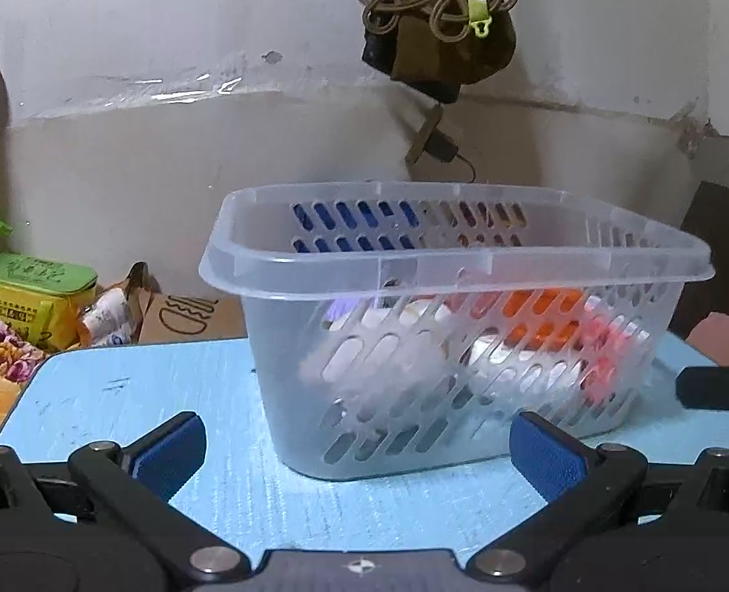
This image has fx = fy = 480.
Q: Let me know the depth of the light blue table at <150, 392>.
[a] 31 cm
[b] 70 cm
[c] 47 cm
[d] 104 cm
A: [a]
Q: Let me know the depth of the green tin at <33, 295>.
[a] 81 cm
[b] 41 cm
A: [a]
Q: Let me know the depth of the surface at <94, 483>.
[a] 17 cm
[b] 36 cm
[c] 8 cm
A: [c]
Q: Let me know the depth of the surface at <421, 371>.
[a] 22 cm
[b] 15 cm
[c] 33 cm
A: [a]
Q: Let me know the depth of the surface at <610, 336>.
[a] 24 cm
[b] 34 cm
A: [a]
